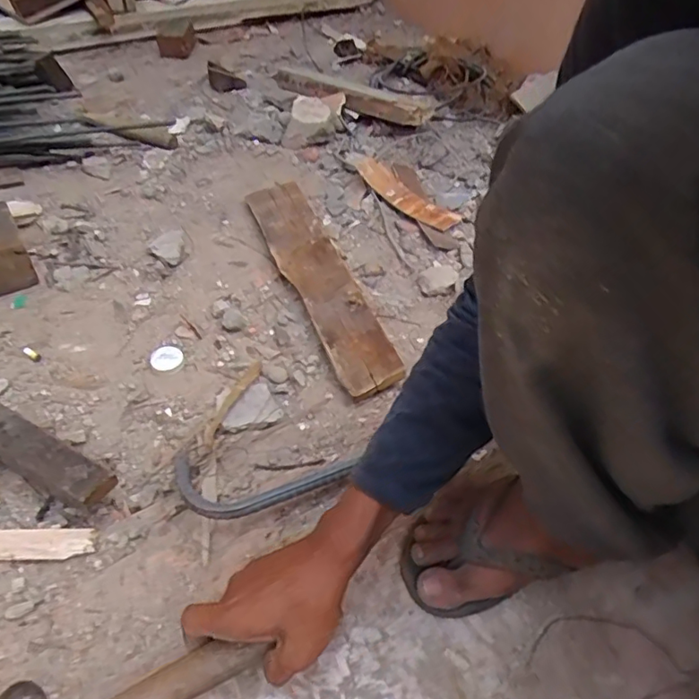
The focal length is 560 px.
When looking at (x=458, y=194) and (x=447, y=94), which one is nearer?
(x=458, y=194)

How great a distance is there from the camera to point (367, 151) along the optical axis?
1070 millimetres

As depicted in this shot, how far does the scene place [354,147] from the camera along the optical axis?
1067 millimetres

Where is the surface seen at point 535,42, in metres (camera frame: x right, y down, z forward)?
(0.402, -0.663, 1.202)

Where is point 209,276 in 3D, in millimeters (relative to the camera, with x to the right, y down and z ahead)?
(-207, -108, 820)

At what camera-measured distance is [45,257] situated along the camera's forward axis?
2.719ft

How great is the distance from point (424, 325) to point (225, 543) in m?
0.400

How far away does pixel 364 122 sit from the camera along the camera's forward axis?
1.104 m

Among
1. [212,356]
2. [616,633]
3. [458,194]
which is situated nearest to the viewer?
[616,633]

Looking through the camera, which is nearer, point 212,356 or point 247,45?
point 212,356

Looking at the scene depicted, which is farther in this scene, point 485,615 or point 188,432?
point 188,432

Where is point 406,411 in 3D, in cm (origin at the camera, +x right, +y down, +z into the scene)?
(4.2, 4.6, 40.9)

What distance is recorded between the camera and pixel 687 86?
0.170m

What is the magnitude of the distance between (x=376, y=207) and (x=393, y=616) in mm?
655

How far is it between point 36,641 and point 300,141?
2.870ft

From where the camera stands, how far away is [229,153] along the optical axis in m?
1.033

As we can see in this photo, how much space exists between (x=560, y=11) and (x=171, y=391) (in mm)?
1132

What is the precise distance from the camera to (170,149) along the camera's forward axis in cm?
101.4

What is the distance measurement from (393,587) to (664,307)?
383mm

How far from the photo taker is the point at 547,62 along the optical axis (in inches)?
45.48

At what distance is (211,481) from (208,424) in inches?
3.03

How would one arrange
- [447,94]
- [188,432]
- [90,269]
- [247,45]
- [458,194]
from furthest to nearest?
1. [247,45]
2. [447,94]
3. [458,194]
4. [90,269]
5. [188,432]

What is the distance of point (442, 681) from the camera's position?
1.447 ft
